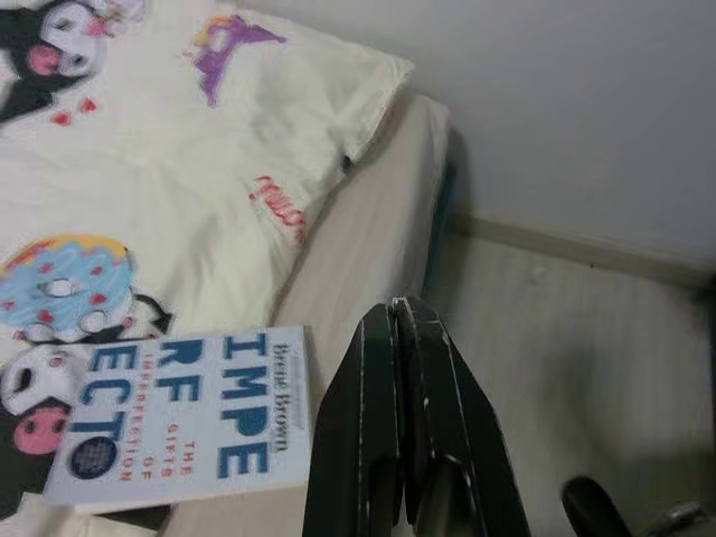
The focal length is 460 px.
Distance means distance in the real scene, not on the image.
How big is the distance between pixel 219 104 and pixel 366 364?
0.52 m

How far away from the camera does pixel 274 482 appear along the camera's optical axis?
0.37 m

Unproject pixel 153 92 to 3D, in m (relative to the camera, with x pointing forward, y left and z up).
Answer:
(0.551, 0.257, 0.220)

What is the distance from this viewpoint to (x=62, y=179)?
51.5cm

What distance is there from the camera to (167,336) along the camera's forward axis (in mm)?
447

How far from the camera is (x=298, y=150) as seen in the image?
0.51 metres

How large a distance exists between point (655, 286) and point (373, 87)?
0.68 meters

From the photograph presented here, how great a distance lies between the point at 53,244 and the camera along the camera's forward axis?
1.566 ft

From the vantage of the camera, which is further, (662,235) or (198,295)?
(662,235)

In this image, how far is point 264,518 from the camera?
397 mm

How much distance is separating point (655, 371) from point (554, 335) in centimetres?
18.2

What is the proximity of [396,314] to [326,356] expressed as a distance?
36.9 cm

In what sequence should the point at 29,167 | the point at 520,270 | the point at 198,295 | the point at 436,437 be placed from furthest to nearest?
the point at 520,270 > the point at 29,167 > the point at 198,295 > the point at 436,437

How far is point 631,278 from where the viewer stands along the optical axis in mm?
891

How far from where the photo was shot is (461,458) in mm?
65

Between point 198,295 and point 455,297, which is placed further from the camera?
point 455,297

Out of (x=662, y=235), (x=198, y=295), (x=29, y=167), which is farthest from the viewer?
(x=662, y=235)

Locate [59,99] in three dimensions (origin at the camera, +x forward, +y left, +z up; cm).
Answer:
(56.2, 37.9, 21.6)

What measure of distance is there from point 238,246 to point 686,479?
2.691 ft

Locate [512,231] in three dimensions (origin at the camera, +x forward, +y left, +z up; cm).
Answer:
(88.9, -28.2, 8.2)

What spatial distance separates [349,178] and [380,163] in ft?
0.15

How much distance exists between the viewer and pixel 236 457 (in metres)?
0.38
